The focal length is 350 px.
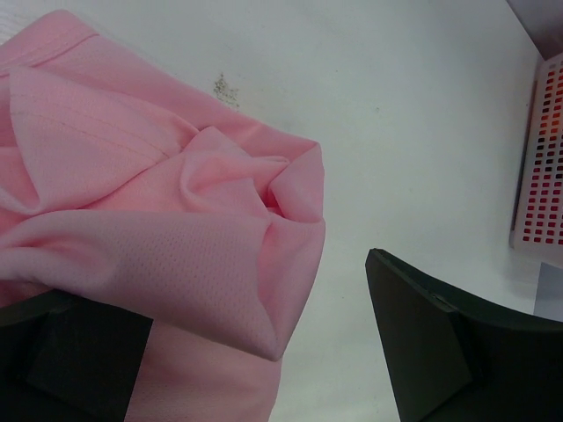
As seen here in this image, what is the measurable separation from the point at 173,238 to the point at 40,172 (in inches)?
2.22

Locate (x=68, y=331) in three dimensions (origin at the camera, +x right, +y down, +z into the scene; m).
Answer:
(-0.051, 0.028, 0.082)

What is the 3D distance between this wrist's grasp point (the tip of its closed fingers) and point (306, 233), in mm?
21

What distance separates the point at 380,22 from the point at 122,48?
0.211 meters

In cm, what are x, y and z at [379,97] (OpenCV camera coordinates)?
(8.3, -9.8, 28.1)

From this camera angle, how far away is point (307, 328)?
25.3cm

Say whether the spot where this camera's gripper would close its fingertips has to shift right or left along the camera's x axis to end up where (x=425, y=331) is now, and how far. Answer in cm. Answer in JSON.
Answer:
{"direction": "right", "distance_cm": 4.4}

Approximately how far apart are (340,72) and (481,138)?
0.240m

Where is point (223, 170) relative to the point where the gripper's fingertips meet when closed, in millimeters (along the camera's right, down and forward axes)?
(-19, -38, 8)

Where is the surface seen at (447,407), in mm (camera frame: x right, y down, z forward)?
(40, 45, 80)

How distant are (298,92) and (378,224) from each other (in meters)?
0.132

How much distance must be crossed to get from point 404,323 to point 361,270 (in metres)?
0.184

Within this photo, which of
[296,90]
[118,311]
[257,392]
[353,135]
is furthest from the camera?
[353,135]

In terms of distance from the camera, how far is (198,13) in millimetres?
185

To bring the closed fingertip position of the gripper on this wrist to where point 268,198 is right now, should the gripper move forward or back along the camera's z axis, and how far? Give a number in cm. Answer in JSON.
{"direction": "forward", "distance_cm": 2.6}

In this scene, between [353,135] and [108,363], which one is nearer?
[108,363]

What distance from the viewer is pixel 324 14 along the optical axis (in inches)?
9.40

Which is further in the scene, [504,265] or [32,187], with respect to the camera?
[504,265]

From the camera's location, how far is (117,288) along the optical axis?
0.093 m

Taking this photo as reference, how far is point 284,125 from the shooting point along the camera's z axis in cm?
22.6

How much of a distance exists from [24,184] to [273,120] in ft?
0.467

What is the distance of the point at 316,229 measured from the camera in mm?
157

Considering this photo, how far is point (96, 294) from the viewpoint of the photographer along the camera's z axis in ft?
0.302

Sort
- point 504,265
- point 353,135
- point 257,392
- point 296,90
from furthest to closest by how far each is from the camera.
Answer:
point 504,265 > point 353,135 > point 296,90 > point 257,392

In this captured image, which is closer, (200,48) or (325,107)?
(200,48)

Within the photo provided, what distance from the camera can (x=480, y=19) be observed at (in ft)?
1.231

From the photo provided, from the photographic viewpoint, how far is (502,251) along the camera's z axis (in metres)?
0.461
